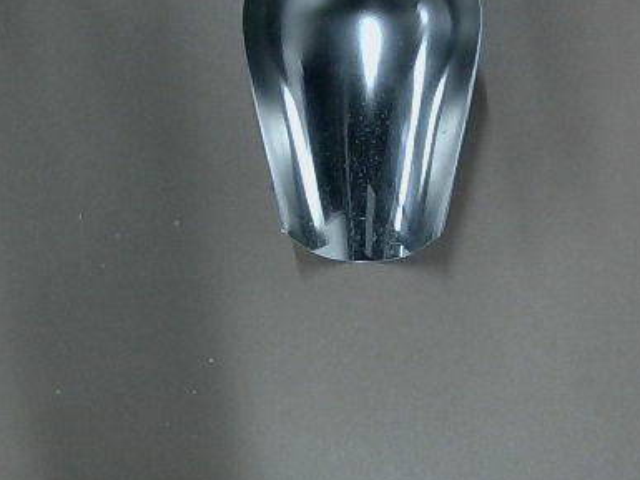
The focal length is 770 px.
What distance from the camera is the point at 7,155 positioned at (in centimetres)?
36.1

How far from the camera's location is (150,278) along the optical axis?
0.35 meters

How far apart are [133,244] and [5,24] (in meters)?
0.11

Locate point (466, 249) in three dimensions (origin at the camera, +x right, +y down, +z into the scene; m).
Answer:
(0.066, 0.004, 0.344)

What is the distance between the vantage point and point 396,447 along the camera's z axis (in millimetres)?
345

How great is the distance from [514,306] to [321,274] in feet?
0.29

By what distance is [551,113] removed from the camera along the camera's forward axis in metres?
0.34

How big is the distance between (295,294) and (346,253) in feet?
0.11

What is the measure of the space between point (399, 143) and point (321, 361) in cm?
10.5

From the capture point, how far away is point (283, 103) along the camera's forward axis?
319 mm

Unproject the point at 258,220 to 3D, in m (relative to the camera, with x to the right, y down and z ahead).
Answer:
(-0.027, -0.009, 0.352)

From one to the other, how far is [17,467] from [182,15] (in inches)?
8.53

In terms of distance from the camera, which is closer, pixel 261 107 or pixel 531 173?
pixel 261 107

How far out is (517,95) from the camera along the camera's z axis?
0.34 meters

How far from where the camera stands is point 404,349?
1.133 ft

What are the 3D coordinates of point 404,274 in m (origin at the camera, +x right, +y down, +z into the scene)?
(0.038, 0.016, 0.346)

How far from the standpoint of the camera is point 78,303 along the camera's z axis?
0.36 m

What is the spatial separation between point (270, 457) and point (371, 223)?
0.12 m

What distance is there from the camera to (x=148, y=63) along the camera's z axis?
0.36m
